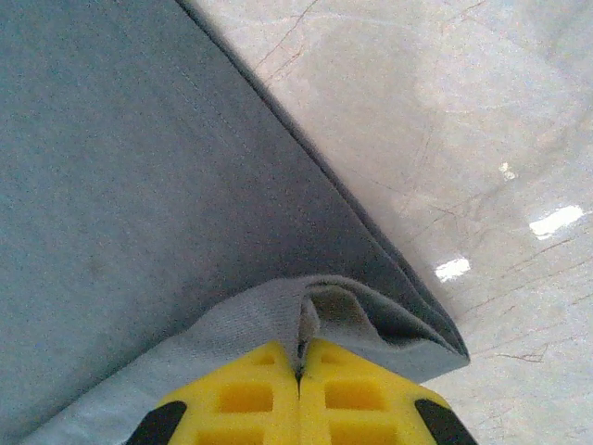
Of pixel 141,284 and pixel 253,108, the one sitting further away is pixel 141,284.
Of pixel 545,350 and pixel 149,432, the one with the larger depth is pixel 545,350.
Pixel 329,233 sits 14.5 centimetres from the camera.
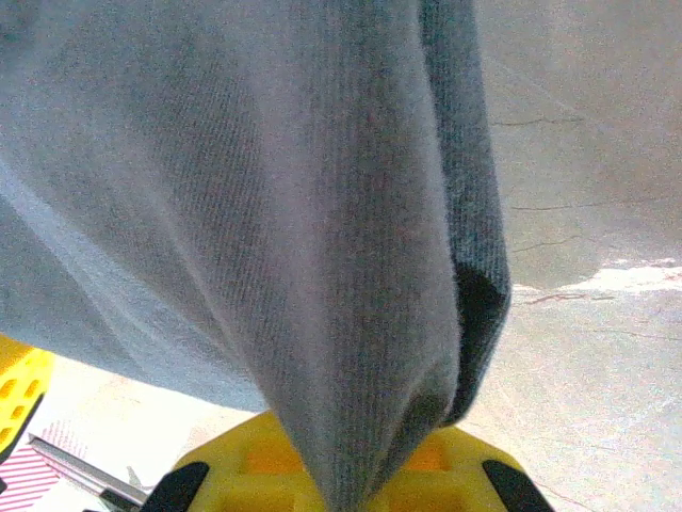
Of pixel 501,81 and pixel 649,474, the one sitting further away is pixel 649,474.
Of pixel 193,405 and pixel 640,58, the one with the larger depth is pixel 193,405.
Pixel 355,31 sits 6.1 centimetres from the camera.
